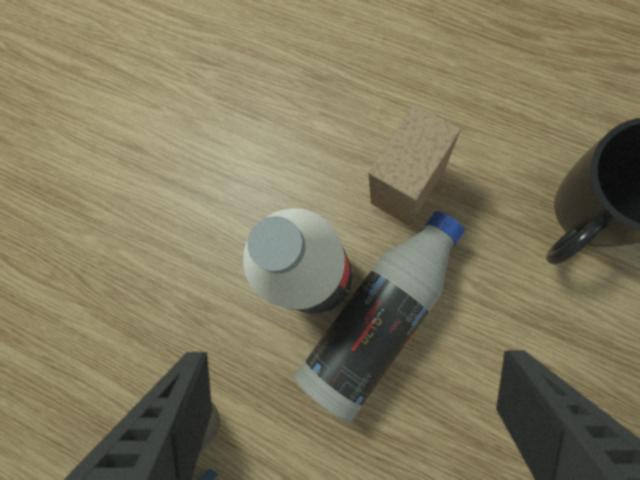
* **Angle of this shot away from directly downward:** 13°
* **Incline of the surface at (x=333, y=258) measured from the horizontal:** 60°
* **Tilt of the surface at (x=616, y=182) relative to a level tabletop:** 1°
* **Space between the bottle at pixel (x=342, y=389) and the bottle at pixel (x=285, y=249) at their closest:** 0.5 cm
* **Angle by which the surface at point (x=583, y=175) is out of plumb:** 1°
